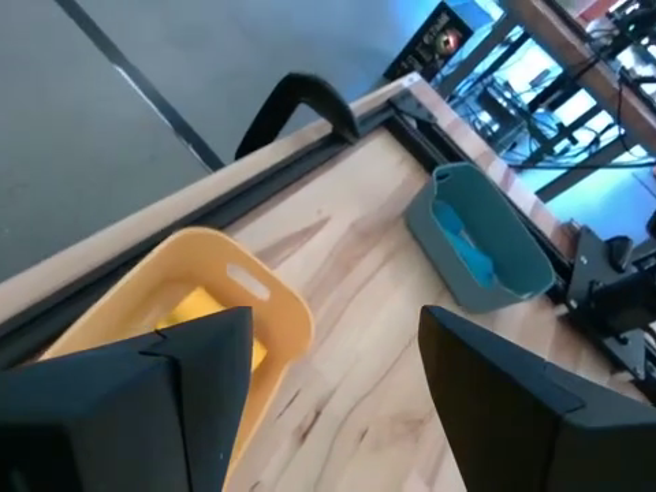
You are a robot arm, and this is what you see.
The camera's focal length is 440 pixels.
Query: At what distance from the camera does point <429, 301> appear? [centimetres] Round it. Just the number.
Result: 43
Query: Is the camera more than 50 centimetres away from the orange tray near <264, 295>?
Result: no
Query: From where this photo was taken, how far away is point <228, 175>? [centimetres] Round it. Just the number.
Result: 37
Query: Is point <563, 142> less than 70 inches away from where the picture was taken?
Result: no
